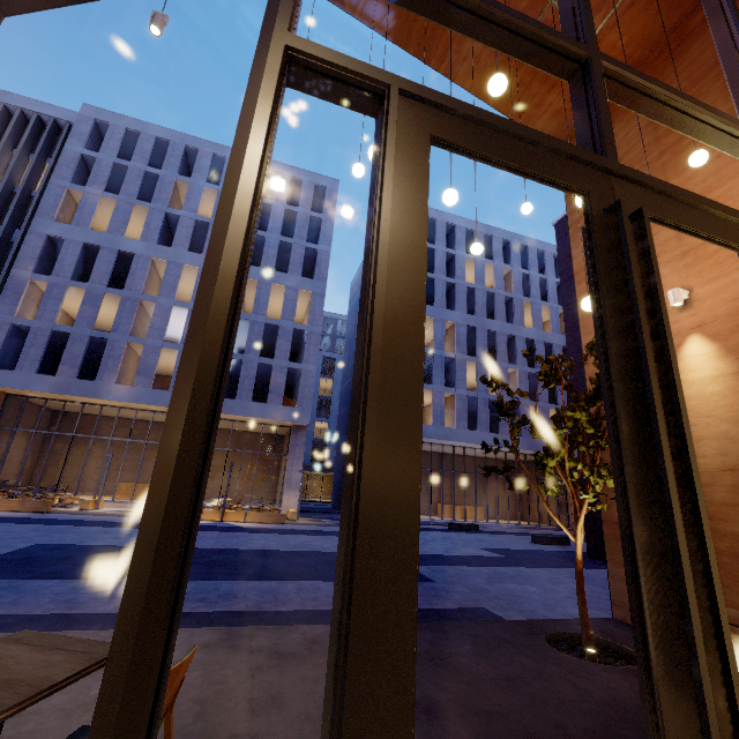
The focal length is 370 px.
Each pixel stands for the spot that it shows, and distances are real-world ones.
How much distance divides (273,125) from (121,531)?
15.8 metres

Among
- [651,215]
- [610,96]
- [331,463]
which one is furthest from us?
[331,463]

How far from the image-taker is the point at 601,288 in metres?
1.96

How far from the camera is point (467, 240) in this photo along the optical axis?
36438mm

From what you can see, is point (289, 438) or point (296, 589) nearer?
point (296, 589)

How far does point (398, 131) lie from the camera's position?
1.81m

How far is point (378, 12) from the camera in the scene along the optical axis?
7.68 metres

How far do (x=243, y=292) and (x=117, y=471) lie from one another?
1305 inches

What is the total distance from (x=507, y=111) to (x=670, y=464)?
949 cm

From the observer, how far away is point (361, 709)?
3.62 ft

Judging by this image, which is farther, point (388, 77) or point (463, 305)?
point (463, 305)

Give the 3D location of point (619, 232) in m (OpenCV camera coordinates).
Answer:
(1.44, -0.79, 2.12)

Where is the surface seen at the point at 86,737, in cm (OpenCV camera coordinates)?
(-130, 169, 170)

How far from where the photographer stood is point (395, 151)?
1769mm

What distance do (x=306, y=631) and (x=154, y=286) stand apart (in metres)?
28.2

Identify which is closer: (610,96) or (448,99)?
(448,99)

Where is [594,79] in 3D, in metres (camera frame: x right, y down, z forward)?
(1.49, -1.93, 2.46)

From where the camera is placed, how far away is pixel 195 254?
26062mm

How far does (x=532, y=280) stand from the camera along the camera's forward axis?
116ft

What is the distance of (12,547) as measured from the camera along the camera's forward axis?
30.6ft

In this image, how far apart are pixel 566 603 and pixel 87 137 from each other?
37.1m

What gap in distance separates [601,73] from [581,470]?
4724 mm

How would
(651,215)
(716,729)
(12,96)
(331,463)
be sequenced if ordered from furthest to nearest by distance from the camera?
(331,463) → (12,96) → (651,215) → (716,729)
